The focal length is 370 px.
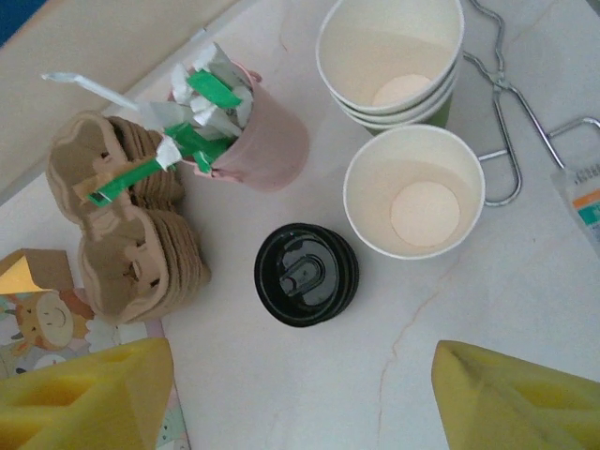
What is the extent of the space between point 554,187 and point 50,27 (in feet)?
1.777

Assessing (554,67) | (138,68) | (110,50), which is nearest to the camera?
(554,67)

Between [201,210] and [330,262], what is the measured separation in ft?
0.614

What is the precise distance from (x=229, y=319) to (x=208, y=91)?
0.273 meters

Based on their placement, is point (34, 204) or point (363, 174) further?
point (34, 204)

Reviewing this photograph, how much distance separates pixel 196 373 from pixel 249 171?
0.242 meters

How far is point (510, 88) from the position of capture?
314 millimetres

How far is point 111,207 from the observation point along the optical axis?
1.179ft

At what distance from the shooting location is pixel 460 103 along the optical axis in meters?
0.333

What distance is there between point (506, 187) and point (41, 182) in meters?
0.636

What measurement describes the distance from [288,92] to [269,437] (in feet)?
1.196

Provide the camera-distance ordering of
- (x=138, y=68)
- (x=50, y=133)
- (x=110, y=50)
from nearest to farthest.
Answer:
(x=110, y=50) → (x=138, y=68) → (x=50, y=133)

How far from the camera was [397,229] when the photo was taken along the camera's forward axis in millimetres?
343

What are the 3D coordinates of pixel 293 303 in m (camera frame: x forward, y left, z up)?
(0.345, 0.004, -0.073)

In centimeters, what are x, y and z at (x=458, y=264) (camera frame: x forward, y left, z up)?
(31.9, -14.0, -3.5)

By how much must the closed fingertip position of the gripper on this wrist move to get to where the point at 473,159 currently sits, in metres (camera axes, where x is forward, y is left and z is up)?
(0.130, -0.106, 0.073)

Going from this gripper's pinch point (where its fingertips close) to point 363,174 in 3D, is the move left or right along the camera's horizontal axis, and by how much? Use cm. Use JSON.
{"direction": "right", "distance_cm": 4.6}

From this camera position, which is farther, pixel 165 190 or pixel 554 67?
pixel 165 190

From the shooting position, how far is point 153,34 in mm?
474

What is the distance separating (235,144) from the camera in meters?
0.290

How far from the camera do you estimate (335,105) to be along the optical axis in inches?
15.01

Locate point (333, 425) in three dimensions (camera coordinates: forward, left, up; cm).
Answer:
(34.6, -3.3, -18.9)

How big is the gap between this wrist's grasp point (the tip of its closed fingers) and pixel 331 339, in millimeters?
275

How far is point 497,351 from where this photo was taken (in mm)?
300

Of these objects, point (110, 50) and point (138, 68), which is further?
point (138, 68)

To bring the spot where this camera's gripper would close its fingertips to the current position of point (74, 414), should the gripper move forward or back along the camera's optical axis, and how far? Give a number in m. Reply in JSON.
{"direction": "back", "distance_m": 0.036}

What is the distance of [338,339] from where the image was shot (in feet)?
1.158
